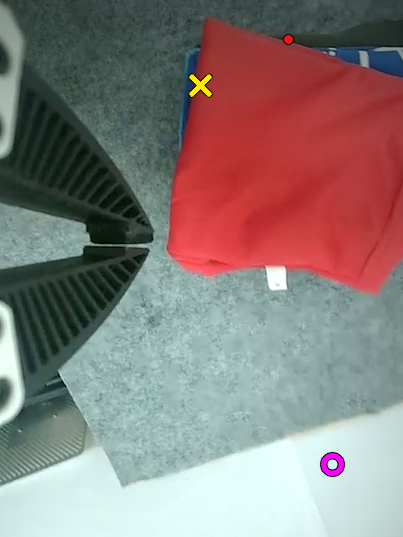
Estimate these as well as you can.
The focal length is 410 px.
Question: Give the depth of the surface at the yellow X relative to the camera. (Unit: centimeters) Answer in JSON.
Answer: {"value_cm": 24.4}

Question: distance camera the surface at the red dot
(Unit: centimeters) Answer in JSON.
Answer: {"value_cm": 28.9}

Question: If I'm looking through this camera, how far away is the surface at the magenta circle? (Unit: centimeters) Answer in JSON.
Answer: {"value_cm": 44.6}

